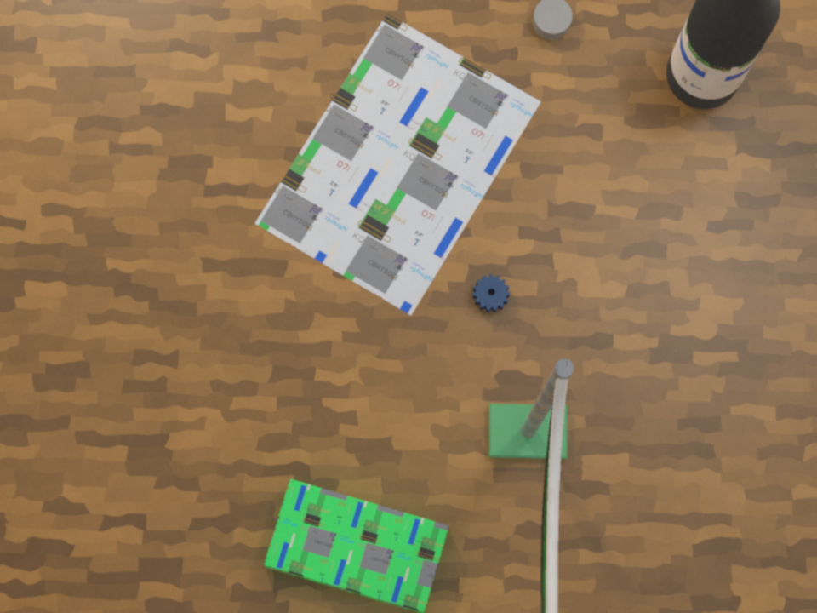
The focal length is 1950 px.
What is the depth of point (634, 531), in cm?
219.5
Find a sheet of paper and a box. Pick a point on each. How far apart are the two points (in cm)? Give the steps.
Sheet of paper: pixel (398, 163), depth ~ 227.3 cm
Box: pixel (356, 546), depth ~ 214.8 cm
Offset across the image ~ 43.1 cm
Depth offset = 227.3 - 214.8 = 12.5 cm
Total distance = sqrt(offset across the image**2 + depth offset**2) = sqrt(43.1**2 + 12.5**2) = 44.9 cm
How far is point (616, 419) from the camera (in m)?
2.219
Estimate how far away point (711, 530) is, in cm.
219.6
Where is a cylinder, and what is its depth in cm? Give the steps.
Location: (552, 19)
Opposite edges: (533, 20), (571, 20)
Size in the image = 571 - 533 = 38 px
Real size ~ 4.5 cm
Depth = focal length * real size / size in the image = 1950 * 4.5 / 38 = 230.9 cm
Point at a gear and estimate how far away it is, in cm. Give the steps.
Location: (492, 287)
Opposite edges: (472, 295), (508, 291)
Size in the image = sqrt((508 - 472)**2 + (295 - 291)**2) = 36 px
Real size ~ 4.1 cm
Depth = focal length * real size / size in the image = 1950 * 4.1 / 36 = 222.1 cm
